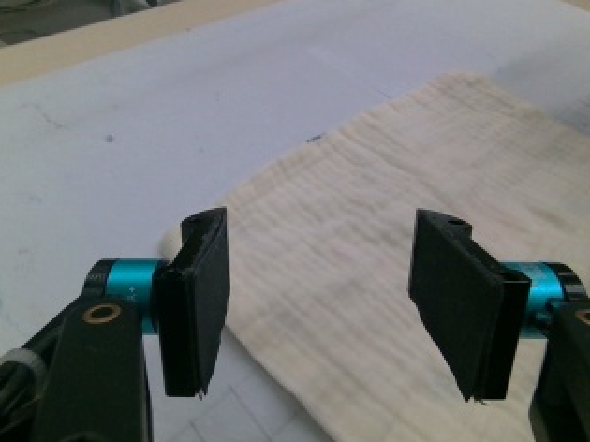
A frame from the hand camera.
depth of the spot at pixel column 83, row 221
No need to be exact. 21 centimeters
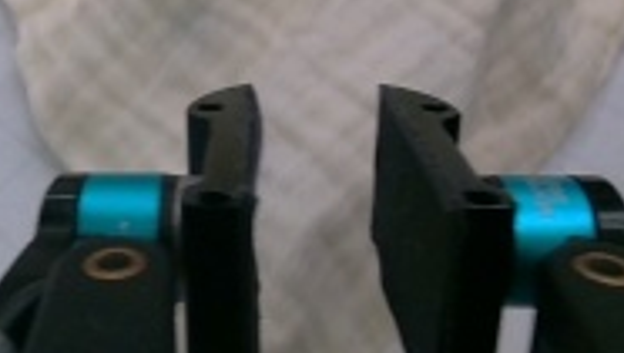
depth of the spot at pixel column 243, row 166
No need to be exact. 8 centimeters
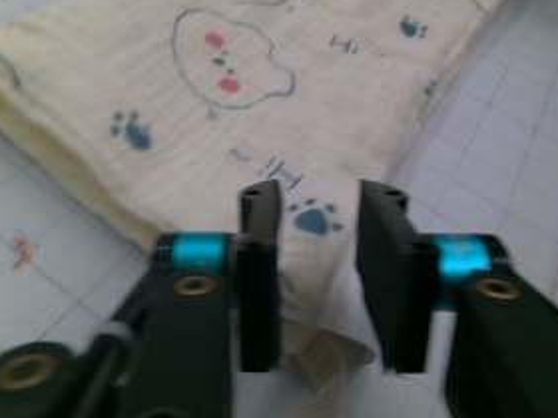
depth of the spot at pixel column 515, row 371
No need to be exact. 5 centimeters
